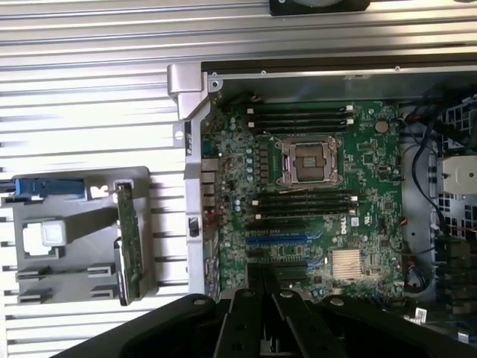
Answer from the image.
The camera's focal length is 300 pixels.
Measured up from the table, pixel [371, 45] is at 0 millimetres.
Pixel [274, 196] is 25 millimetres above the table.
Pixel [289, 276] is 22 millimetres above the table.
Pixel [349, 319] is 371 millimetres above the table.
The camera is 469 millimetres above the table.
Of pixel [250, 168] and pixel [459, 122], pixel [250, 168] is lower.
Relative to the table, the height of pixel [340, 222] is 19 millimetres.
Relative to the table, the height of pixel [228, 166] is 23 millimetres.
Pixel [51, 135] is 0 millimetres above the table.
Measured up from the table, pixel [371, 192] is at 19 millimetres.
